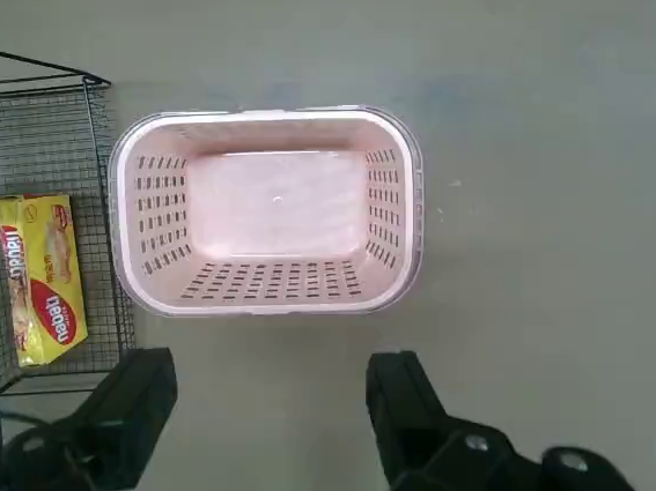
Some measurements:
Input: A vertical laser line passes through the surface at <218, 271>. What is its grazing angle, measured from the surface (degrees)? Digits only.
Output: 8
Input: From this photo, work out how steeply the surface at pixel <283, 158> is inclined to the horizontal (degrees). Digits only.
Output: 2
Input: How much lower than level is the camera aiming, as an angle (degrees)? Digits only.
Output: 81
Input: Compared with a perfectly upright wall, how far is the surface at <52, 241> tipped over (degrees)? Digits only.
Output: 9
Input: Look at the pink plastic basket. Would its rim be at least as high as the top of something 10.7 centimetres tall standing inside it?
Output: Yes
